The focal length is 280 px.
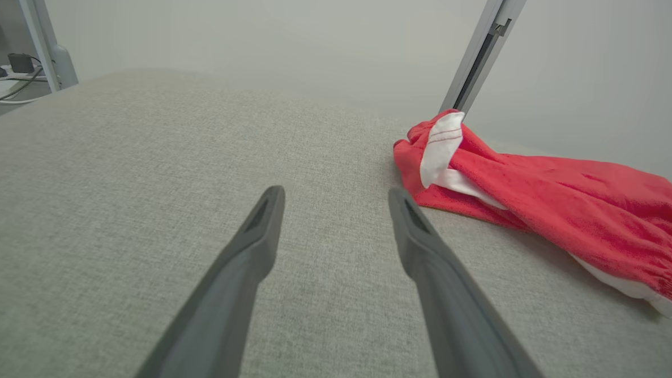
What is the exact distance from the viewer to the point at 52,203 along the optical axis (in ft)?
0.586

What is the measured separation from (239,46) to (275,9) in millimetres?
122

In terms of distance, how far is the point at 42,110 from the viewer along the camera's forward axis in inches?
10.46

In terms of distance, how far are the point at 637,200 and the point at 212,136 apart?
0.375 m

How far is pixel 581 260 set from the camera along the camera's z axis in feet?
0.608

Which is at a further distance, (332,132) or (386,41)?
(386,41)

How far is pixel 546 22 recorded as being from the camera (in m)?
0.526

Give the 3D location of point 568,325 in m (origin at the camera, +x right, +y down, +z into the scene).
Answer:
(0.148, 0.087, 0.167)

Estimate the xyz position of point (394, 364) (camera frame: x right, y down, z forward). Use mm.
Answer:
(30, 89, 141)

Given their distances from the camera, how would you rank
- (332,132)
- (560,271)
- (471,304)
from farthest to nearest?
(332,132), (560,271), (471,304)

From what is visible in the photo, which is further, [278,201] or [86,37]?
[86,37]

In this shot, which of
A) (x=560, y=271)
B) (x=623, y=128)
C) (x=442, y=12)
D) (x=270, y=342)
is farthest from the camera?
(x=623, y=128)

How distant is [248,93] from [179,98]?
3.20 inches

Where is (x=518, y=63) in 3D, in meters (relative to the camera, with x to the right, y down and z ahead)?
(0.411, -0.283, 0.582)

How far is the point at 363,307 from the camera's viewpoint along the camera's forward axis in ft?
0.520

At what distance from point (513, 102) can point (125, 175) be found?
29.84 inches

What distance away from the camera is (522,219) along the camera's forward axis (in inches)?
7.95

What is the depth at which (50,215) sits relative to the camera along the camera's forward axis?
0.172 m

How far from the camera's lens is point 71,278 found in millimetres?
147

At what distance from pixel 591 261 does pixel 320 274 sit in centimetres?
18.6

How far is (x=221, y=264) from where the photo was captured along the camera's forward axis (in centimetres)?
7.1

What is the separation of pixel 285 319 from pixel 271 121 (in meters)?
0.214
